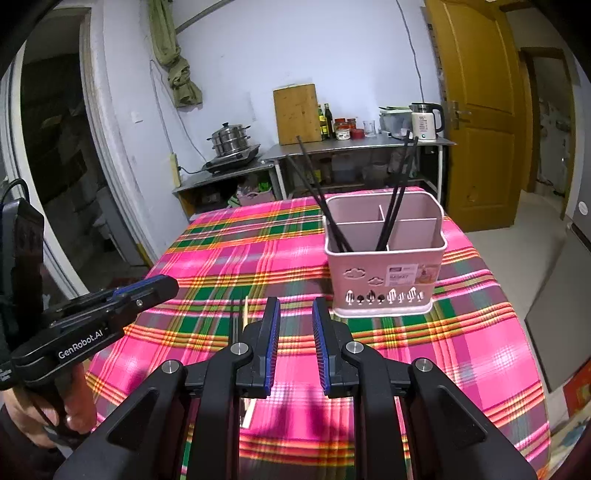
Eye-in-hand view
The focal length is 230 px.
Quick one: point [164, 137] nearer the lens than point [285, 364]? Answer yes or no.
No.
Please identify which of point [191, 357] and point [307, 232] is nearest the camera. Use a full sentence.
Of point [191, 357] and point [307, 232], the camera is closer to point [191, 357].
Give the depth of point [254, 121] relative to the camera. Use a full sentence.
The estimated depth of point [254, 121] from the camera is 1.54 m.
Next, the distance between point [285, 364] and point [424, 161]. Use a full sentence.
The real-world distance between point [285, 364] and point [424, 161] is approximately 1.70 m.
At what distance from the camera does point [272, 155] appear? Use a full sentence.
Point [272, 155] has a depth from the camera of 1.32 m.
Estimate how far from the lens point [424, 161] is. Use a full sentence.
The depth of point [424, 161] is 1.40 m.
